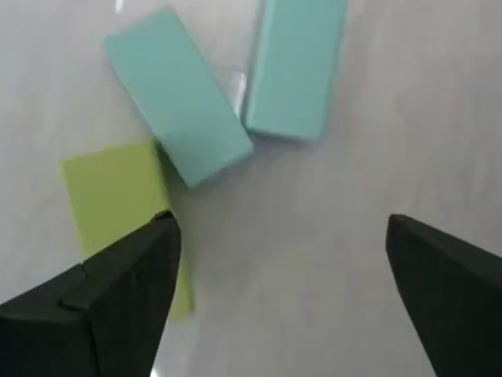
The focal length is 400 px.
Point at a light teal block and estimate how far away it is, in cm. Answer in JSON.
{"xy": [157, 63], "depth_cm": 13.9}
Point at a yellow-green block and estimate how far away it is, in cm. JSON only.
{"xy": [114, 182], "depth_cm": 12.7}
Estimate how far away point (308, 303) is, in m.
0.17
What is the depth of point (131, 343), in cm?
7.3
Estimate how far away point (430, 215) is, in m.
0.18
